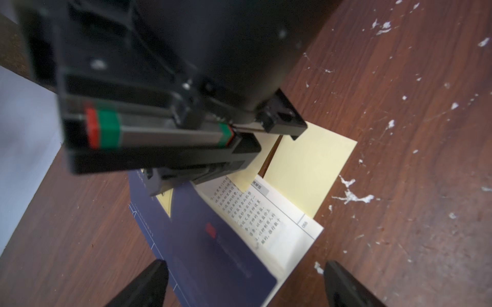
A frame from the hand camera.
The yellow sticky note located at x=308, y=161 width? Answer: 5.5 cm
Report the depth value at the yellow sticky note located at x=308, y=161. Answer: 15.0 cm
